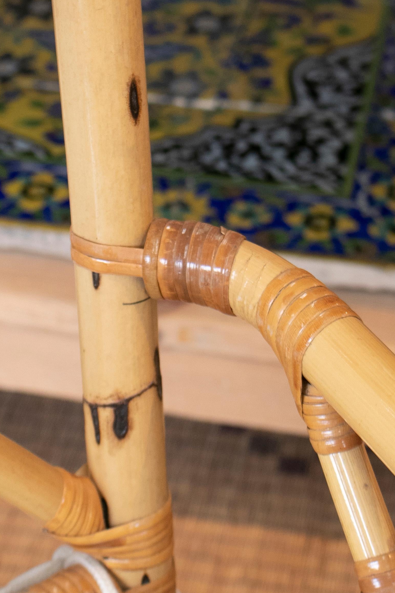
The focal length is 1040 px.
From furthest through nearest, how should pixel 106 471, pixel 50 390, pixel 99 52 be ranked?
1. pixel 50 390
2. pixel 106 471
3. pixel 99 52

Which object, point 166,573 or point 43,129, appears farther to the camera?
point 43,129

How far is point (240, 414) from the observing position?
107 cm

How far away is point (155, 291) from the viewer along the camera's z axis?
51 cm

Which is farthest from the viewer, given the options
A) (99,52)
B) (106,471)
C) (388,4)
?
(388,4)

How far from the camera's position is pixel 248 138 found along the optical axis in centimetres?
117

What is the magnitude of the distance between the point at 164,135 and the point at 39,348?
11.2 inches

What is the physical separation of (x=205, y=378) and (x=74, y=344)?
138 mm

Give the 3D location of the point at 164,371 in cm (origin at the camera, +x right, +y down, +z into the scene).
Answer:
(-3, 8, 106)

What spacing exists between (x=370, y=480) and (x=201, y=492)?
810 mm

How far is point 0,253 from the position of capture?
1.07 m

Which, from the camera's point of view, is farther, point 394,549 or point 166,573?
point 166,573

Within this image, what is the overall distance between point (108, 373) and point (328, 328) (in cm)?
16

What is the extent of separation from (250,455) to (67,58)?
91 centimetres

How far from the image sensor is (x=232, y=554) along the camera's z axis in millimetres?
1204

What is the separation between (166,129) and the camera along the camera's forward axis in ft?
3.88

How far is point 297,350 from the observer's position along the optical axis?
1.46 feet

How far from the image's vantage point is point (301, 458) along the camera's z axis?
132cm

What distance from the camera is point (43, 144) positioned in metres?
1.15

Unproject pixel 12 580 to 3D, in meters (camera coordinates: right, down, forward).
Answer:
(-0.11, 0.17, 0.63)

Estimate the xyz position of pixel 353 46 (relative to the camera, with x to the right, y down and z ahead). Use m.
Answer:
(0.20, -0.32, 1.32)

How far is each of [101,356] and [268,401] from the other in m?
0.53

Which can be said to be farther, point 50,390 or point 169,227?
point 50,390
